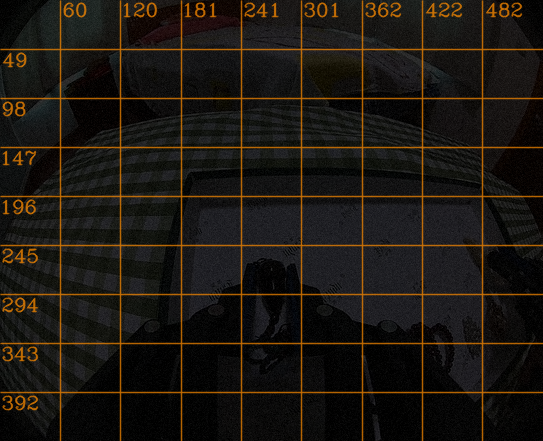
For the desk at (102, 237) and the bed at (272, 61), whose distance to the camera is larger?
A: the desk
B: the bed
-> B: the bed
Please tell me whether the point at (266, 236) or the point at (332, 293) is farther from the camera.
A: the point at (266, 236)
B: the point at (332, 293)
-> A: the point at (266, 236)
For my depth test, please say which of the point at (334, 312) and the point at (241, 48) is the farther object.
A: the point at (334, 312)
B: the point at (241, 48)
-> B: the point at (241, 48)
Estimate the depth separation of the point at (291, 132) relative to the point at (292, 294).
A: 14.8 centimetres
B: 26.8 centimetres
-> A: 14.8 centimetres
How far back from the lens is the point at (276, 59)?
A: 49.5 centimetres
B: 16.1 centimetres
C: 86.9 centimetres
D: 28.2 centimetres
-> D: 28.2 centimetres
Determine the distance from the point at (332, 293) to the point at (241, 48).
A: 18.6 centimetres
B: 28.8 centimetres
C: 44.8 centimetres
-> C: 44.8 centimetres
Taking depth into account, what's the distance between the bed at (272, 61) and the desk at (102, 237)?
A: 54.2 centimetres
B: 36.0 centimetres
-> B: 36.0 centimetres
